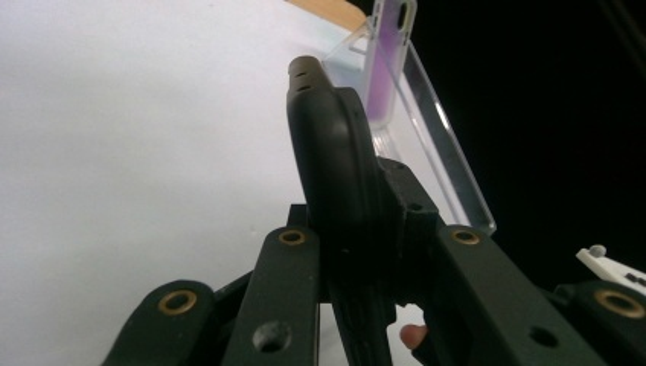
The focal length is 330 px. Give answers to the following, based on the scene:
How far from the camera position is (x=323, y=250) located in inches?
3.31

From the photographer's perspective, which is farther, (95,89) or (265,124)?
(265,124)

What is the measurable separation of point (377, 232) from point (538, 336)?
0.132ft

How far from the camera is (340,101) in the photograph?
0.079 m

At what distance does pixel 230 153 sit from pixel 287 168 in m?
0.053

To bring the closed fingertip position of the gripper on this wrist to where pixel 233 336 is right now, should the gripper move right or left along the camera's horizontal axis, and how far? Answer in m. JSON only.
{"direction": "left", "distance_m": 0.023}

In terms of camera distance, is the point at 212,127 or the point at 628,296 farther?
the point at 212,127

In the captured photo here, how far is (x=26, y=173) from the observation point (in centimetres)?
15.2

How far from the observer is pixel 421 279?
86mm

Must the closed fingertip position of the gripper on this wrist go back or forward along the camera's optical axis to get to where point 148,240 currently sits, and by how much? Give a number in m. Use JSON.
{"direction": "forward", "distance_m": 0.067}

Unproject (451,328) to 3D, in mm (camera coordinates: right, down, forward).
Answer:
(28, 32, 72)

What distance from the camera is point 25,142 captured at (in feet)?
0.513

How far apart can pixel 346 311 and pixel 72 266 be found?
13.7cm

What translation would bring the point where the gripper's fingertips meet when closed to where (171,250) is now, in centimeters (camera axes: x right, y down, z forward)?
(-9.5, 3.6, 7.4)

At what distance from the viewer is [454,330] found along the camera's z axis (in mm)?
72

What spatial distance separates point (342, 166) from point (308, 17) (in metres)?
0.381

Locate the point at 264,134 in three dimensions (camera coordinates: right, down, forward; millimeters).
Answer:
(-49, -40, 274)

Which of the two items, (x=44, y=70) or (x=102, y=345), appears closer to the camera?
(x=102, y=345)

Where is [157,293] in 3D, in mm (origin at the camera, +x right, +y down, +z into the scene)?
(-31, 20, 61)

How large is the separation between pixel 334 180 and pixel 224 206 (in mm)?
160

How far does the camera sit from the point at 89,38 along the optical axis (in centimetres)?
19.8

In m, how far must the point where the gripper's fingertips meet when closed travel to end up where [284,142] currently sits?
0.185

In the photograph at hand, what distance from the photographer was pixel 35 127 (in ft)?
0.530

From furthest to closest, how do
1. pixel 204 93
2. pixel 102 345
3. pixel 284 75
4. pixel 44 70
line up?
pixel 284 75 → pixel 204 93 → pixel 44 70 → pixel 102 345

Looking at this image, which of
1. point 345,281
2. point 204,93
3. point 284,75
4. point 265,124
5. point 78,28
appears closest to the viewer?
point 345,281

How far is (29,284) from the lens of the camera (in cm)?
13.9

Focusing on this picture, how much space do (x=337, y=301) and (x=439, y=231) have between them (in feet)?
0.107
